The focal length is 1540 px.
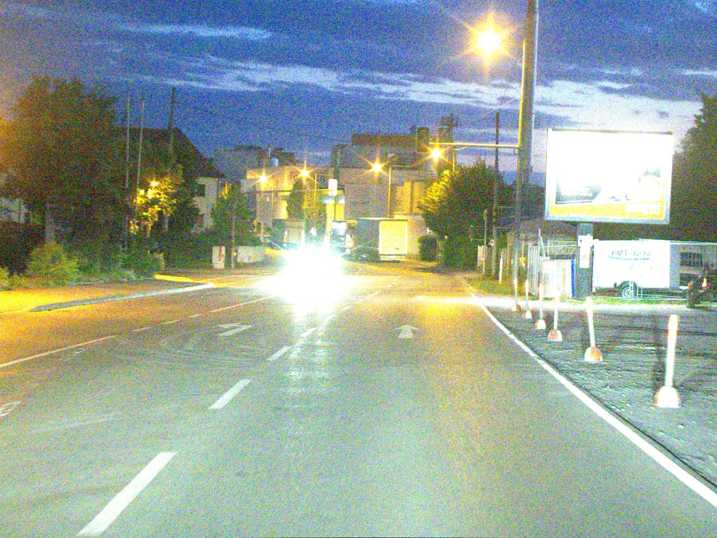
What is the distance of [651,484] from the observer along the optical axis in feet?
32.2

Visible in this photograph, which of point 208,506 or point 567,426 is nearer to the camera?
point 208,506

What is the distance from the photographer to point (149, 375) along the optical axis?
17.4 m

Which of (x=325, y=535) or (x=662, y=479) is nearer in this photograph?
(x=325, y=535)

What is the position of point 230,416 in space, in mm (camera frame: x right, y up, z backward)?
(-1096, -1256, -13176)

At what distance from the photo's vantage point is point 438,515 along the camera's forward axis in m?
8.64

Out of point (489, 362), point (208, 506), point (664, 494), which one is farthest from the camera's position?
point (489, 362)

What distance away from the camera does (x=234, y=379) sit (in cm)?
1690

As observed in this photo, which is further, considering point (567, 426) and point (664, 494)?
point (567, 426)

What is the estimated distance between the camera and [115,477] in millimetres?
9754

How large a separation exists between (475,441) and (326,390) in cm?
429

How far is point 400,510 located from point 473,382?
826 centimetres

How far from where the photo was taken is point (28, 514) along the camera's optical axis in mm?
8526

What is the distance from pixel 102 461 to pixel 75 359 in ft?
28.7

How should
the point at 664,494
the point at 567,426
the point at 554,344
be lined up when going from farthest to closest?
the point at 554,344, the point at 567,426, the point at 664,494

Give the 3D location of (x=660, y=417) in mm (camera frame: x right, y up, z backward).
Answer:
(2747, -1341, -13943)

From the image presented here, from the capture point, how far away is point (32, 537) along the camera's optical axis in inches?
309

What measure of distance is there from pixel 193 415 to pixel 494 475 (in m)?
3.87

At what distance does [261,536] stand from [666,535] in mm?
2134

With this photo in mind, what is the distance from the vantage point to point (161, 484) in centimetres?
950

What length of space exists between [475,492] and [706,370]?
11386 mm

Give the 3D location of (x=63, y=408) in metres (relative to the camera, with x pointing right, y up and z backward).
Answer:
(-2.65, -1.24, -13.81)

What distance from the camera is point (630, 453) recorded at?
1126 centimetres
